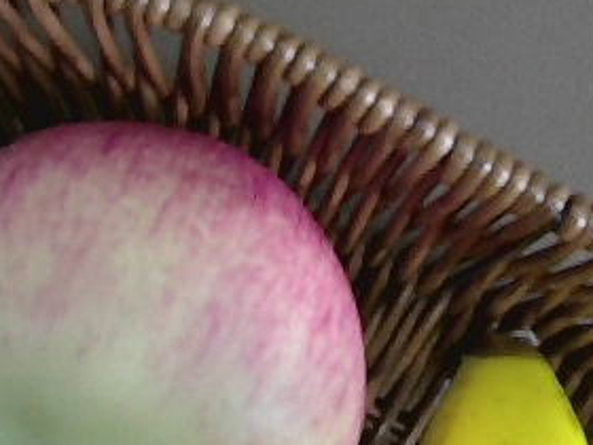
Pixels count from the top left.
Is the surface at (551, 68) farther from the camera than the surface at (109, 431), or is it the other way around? That would be the surface at (551, 68).
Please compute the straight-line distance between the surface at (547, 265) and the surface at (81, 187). Somewhere around 7.6 centimeters.
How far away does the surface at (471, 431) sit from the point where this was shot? The surface at (471, 431) sits about 15.9 centimeters away.
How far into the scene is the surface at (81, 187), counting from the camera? It's roughly 13.9 centimeters from the lens.
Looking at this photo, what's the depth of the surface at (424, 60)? The camera is 18.7 centimeters from the surface at (424, 60).
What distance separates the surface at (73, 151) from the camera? About 14.8 centimeters.
